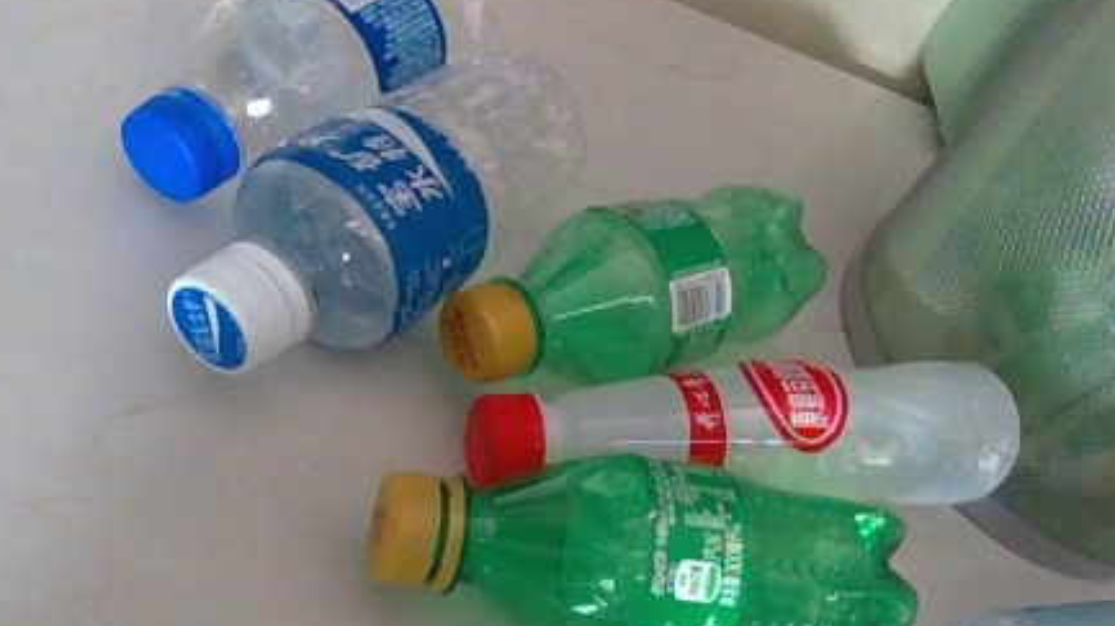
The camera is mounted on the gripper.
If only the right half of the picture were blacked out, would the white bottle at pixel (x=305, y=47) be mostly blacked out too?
no

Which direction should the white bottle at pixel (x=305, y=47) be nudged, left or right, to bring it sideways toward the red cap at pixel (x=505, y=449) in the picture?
right

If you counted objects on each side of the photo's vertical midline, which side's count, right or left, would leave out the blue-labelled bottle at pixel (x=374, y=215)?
right

